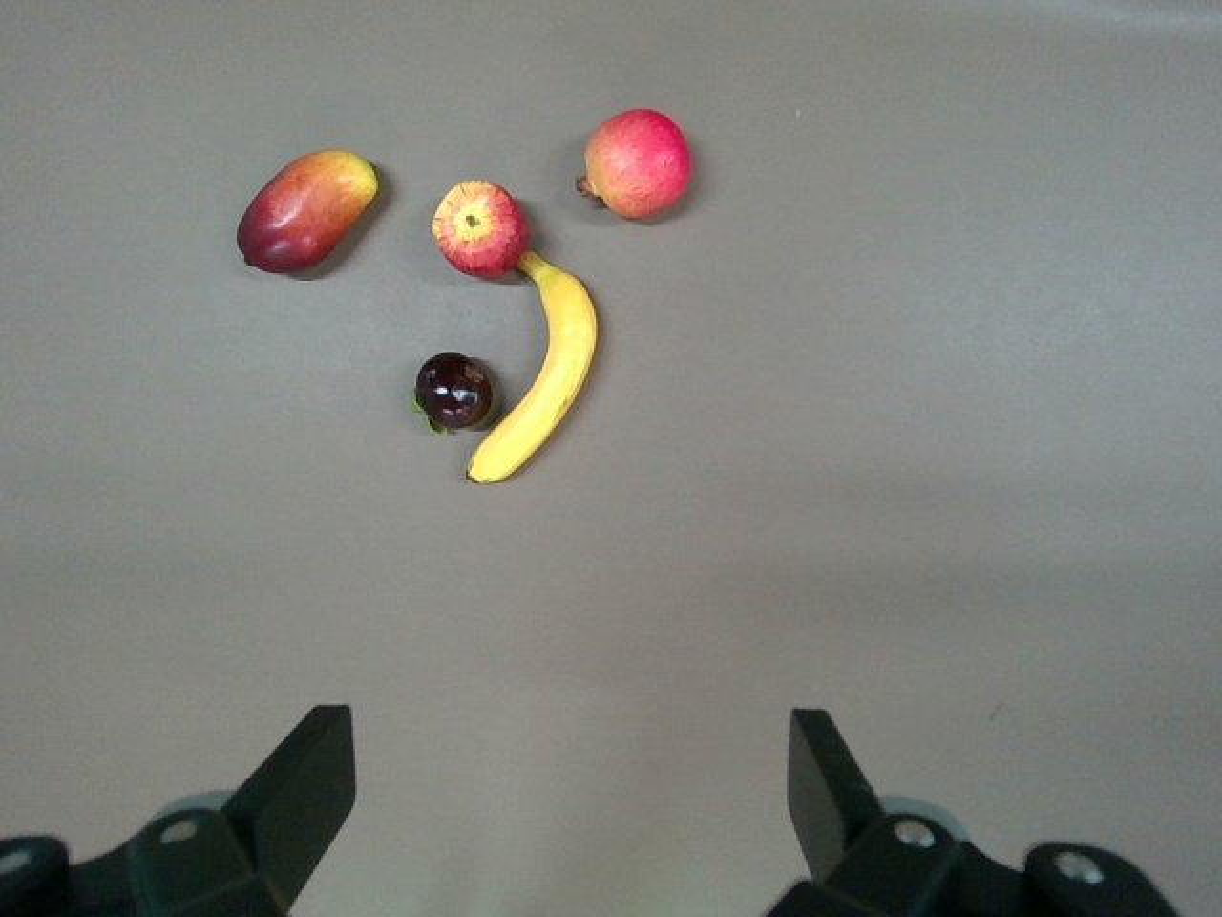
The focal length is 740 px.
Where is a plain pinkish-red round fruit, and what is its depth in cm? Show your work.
Location: (636, 163)
Endpoints: (592, 135), (686, 191)
Size in the image = sqrt((686 - 592)**2 + (191 - 135)**2) = 109 px
Real size ~ 7.9 cm
Distance from the camera = focal length * real size / size in the image = 740 * 7.9 / 109 = 53.6 cm
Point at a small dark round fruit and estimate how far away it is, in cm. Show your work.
Location: (455, 390)
Endpoints: (441, 353), (466, 428)
Size in the image = sqrt((466 - 441)**2 + (428 - 353)**2) = 79 px
Real size ~ 6.1 cm
Distance from the camera = focal length * real size / size in the image = 740 * 6.1 / 79 = 57.1 cm
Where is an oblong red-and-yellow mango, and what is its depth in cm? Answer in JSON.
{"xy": [306, 209], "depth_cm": 56.0}
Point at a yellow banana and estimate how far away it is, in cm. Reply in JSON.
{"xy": [545, 373], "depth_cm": 58.2}
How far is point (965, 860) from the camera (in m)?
0.101
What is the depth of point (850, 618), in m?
0.631
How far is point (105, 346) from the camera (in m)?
0.631
